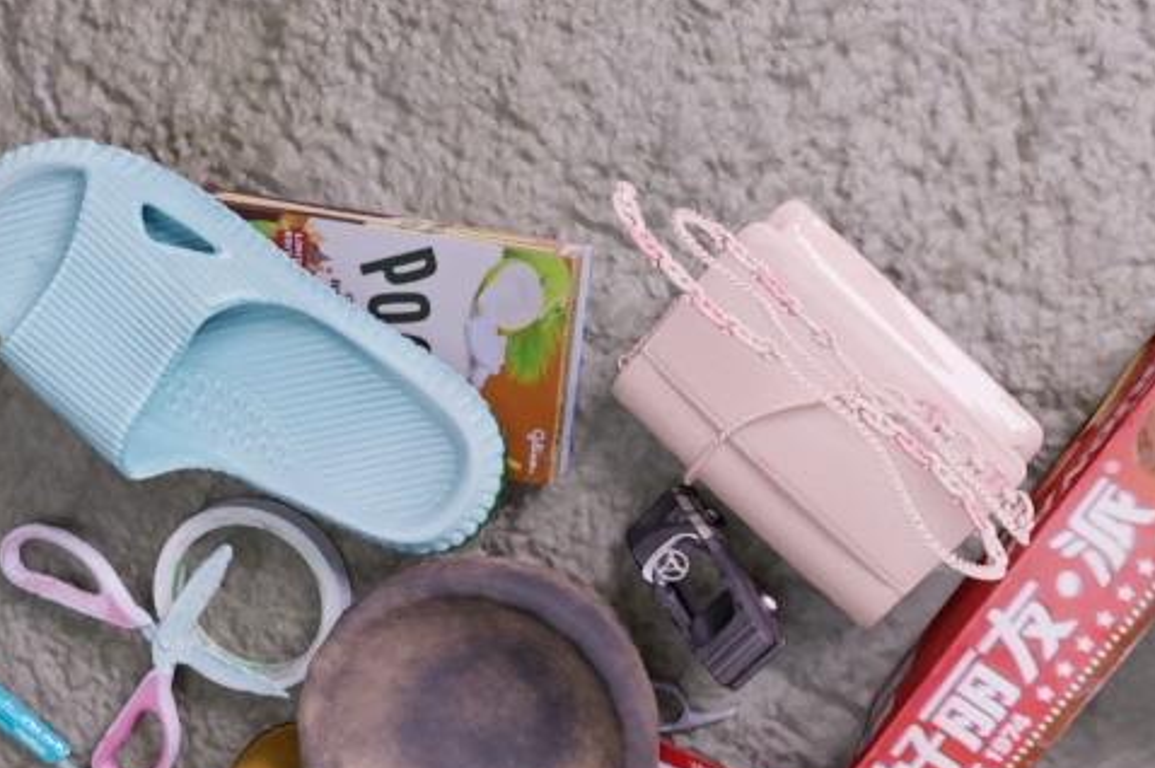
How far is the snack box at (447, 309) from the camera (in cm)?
98.5
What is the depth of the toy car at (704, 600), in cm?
97.1
